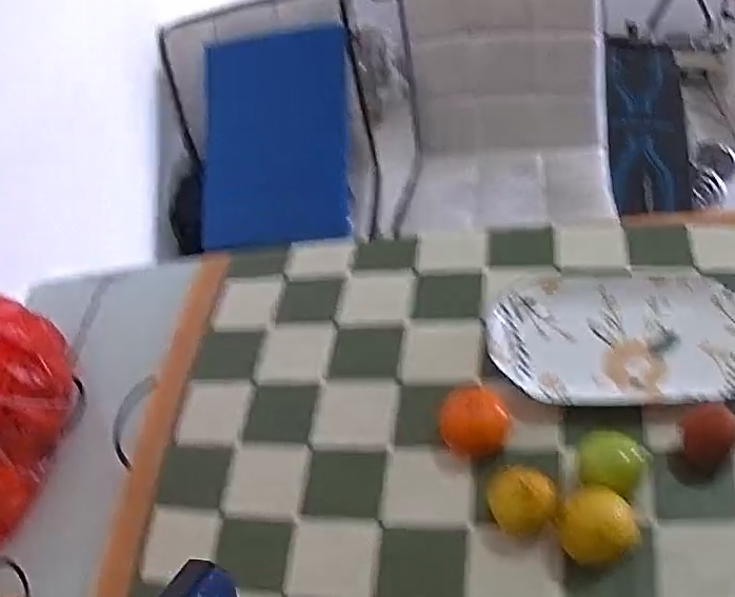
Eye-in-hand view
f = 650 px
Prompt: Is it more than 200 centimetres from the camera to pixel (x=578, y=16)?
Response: no

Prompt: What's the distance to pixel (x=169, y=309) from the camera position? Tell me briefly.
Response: 77 centimetres.

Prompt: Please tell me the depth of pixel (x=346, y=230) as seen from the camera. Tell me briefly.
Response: Around 118 centimetres.

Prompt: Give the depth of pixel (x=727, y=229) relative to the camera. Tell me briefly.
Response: Around 65 centimetres.

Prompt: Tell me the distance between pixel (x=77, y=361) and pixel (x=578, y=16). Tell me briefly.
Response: ~100 centimetres

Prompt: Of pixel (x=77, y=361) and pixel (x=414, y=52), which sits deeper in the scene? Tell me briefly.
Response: Pixel (x=414, y=52) is further away.

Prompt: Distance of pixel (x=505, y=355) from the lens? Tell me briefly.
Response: Pixel (x=505, y=355) sits about 60 centimetres away.

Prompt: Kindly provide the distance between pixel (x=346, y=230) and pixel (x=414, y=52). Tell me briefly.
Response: 38 centimetres or so.

